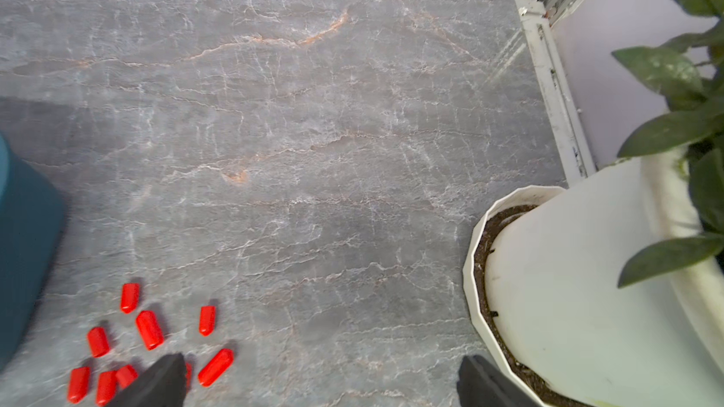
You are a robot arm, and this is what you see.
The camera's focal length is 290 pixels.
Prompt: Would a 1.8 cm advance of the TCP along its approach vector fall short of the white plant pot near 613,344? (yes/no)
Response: Yes.

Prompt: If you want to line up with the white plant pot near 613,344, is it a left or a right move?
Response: right

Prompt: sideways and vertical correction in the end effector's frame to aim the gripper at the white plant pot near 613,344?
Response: Right: 14.6 cm and down: 3.3 cm.

